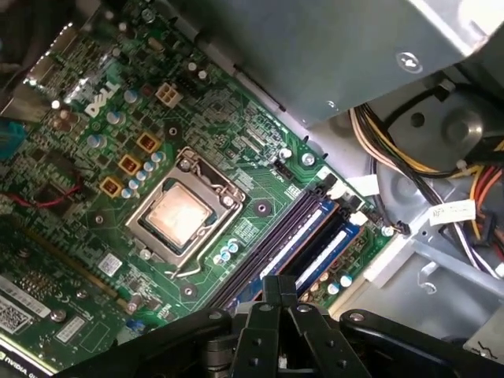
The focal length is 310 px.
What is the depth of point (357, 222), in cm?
18.5
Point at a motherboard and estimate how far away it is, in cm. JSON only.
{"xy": [158, 192], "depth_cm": 19.6}
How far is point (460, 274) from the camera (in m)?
0.16
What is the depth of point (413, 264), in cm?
22.8
